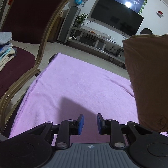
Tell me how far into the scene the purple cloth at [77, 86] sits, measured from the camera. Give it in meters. about 0.41 meters
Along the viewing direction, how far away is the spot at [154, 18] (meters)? about 1.71 meters
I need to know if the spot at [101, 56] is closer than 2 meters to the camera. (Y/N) N
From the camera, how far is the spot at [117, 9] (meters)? about 1.79 meters
